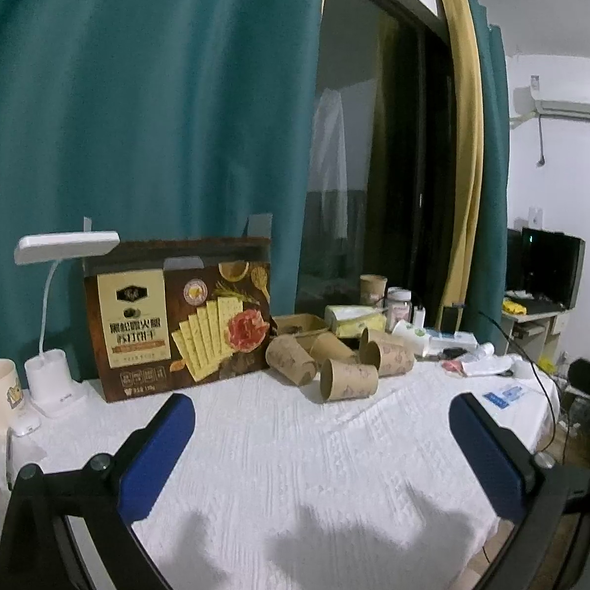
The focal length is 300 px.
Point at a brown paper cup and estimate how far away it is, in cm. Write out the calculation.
Position in the image: (342, 379)
Edges: (320, 380), (377, 380)
Span in the image = 377 - 320 = 57 px
Real span: about 9.8 cm
Depth = focal length * real span / span in the image = 300 * 9.8 / 57 = 51.6 cm
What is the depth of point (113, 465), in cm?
6.1
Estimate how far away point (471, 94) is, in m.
0.884
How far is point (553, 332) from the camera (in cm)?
135.7
